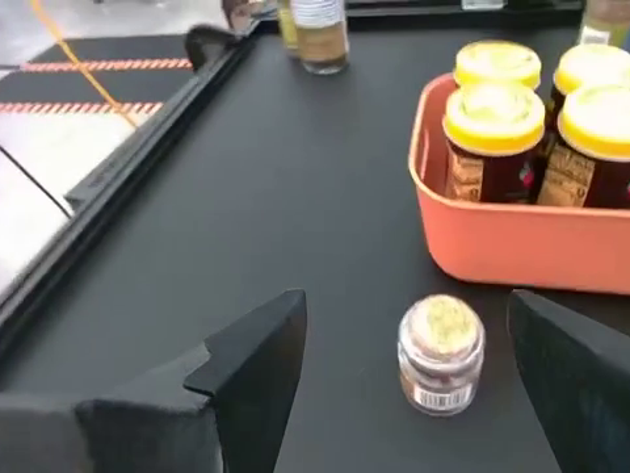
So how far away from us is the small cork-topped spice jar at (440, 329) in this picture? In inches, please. 7.5
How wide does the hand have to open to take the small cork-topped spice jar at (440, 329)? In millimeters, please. 39
